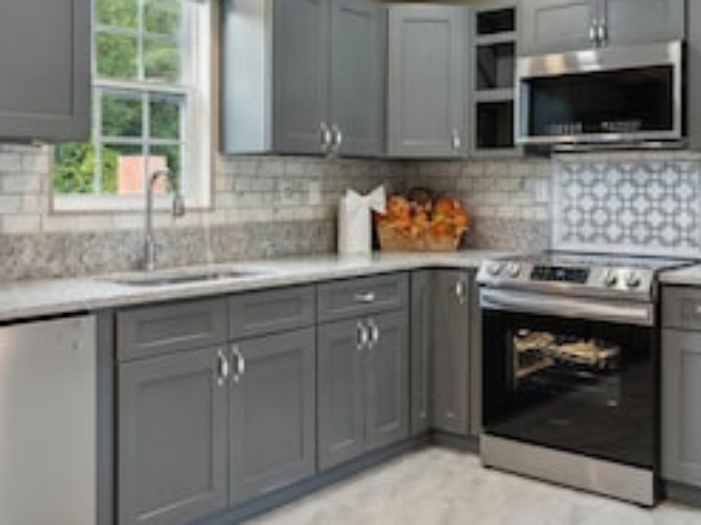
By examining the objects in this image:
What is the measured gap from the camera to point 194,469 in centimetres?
300

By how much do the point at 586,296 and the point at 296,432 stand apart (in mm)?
1297

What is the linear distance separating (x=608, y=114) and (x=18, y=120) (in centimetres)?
247

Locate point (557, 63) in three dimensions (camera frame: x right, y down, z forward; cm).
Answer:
(96, -92, 388)

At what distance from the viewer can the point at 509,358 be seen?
380 cm

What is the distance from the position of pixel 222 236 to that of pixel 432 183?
1478 mm

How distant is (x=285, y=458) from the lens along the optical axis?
335 centimetres

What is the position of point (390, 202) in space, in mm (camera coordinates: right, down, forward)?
(214, -331, 4598)

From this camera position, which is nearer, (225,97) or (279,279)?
(279,279)

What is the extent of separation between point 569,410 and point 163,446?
1.71m

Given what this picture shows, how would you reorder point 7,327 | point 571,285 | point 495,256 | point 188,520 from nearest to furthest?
point 7,327 → point 188,520 → point 571,285 → point 495,256

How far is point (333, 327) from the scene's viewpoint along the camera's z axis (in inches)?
140

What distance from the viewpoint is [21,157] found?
313cm

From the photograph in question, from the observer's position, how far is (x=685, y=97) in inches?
143

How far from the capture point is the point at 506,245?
15.2ft

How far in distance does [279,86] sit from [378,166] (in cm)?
117

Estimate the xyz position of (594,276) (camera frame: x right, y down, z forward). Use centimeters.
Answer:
(99, 5, 349)

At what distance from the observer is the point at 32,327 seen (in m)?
2.47

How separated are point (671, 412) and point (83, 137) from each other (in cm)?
250

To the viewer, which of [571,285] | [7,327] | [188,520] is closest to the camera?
[7,327]

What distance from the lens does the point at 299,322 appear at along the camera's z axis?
133 inches

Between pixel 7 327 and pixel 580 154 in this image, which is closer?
pixel 7 327

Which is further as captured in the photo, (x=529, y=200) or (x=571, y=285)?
(x=529, y=200)
